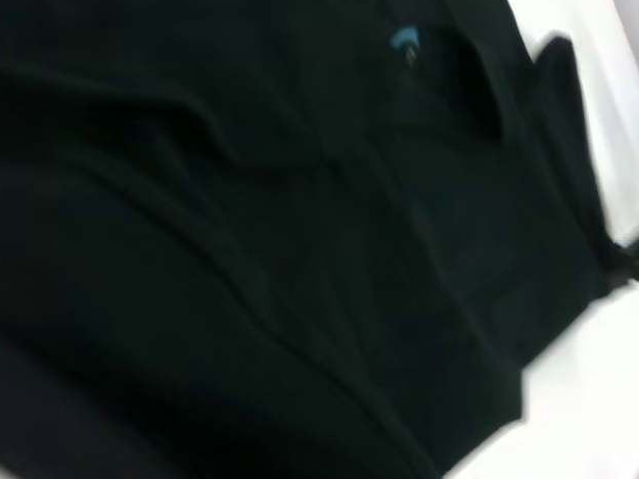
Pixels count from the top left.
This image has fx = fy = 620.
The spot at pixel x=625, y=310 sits 0.52 meters from the camera.
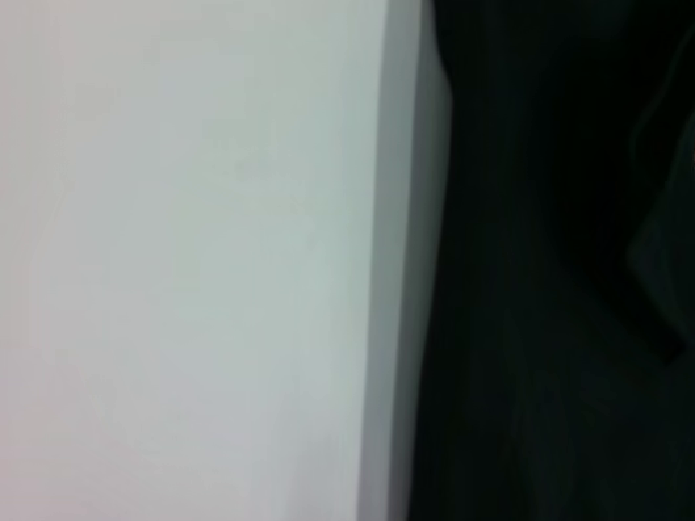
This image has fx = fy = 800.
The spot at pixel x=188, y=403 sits 0.17 meters from the camera.
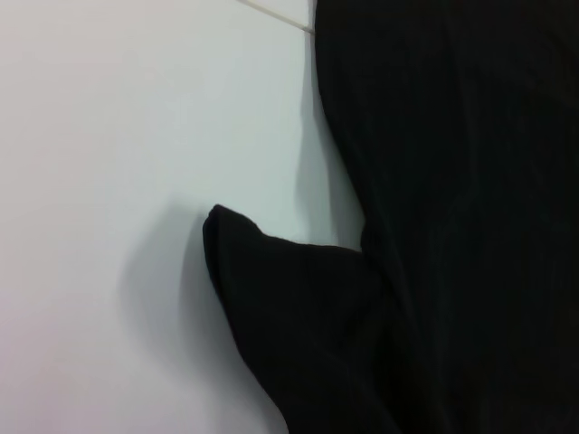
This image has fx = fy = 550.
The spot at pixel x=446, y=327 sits 0.26 meters from the camera.
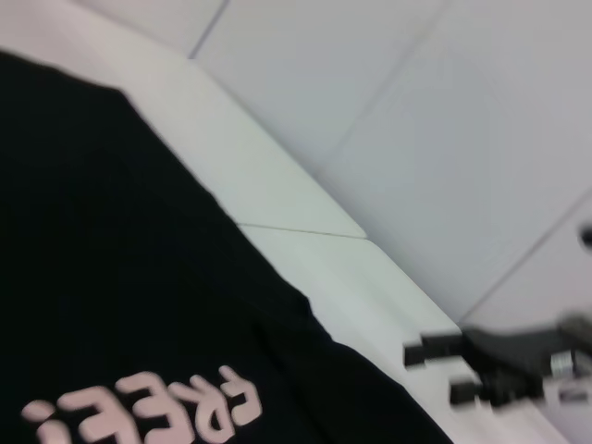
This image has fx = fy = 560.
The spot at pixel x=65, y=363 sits 0.31 meters from the camera.
